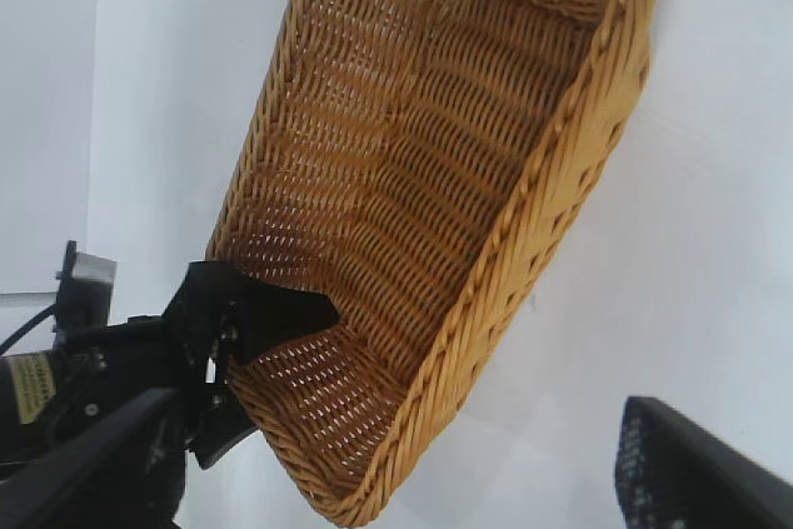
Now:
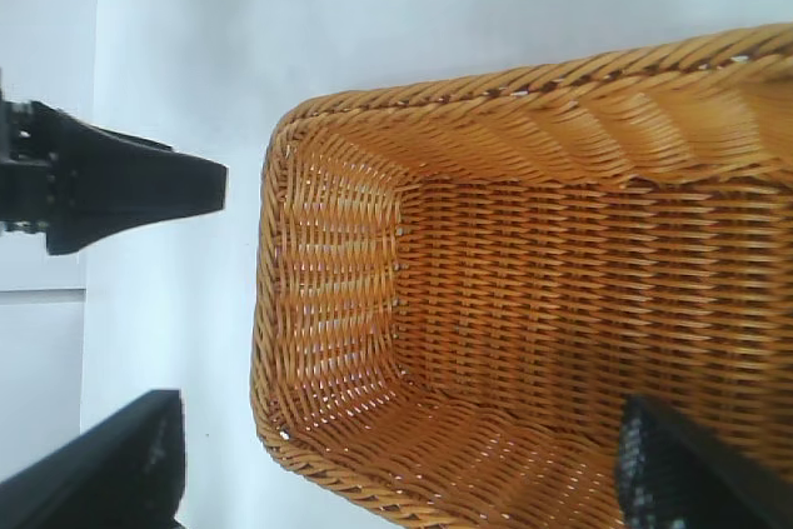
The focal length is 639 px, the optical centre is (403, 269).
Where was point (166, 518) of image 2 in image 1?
on the gripper
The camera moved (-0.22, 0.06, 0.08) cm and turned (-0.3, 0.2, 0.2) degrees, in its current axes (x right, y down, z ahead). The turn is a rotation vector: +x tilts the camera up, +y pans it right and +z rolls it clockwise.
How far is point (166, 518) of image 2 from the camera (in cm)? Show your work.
In image 1: it moves with the camera, so can't triangulate
Estimated depth ≈ 11.3 cm
